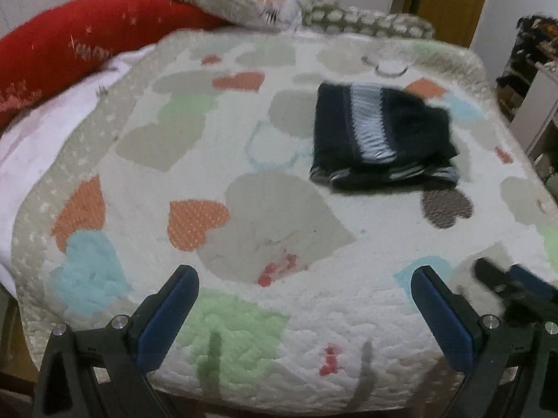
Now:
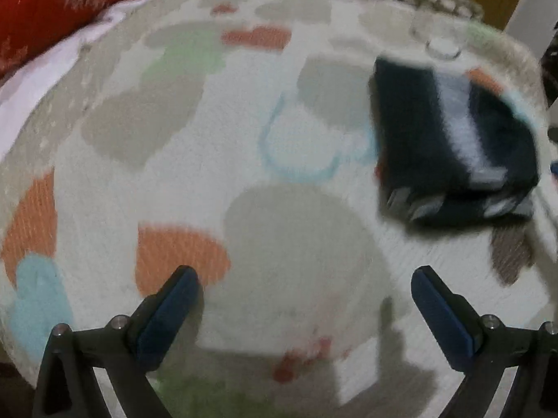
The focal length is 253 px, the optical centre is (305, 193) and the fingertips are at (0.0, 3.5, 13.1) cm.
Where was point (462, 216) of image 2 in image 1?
[371, 180]
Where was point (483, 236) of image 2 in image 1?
[414, 194]
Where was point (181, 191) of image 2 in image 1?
[196, 181]
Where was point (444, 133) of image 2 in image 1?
[353, 128]
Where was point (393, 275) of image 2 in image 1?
[337, 219]
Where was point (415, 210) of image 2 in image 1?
[331, 178]
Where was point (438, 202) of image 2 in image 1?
[346, 173]
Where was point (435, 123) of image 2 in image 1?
[346, 122]
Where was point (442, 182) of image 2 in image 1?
[346, 160]
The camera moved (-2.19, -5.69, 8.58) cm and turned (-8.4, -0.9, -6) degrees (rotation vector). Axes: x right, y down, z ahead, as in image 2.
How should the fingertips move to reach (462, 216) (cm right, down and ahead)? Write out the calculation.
Match in image 1: (371, 180)
Lens distortion: too large to triangulate
Depth ≈ 15.2 cm
Right of the camera ≈ 11.1 cm
Down from the camera ≈ 1.7 cm
Offset = (right, down, depth) - fingertips = (11.1, 1.7, 15.2) - (0.0, 3.5, 13.1) = (11.1, -1.8, 2.1) cm
Between the fingers? no
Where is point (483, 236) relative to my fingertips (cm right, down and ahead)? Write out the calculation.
Match in image 1: (414, 194)
Lens distortion: too large to triangulate
Depth ≈ 16.6 cm
Right of the camera ≈ 14.5 cm
Down from the camera ≈ 3.5 cm
Offset = (right, down, depth) - fingertips = (14.5, 3.5, 16.6) - (0.0, 3.5, 13.1) = (14.5, 0.0, 3.5) cm
Between the fingers? no
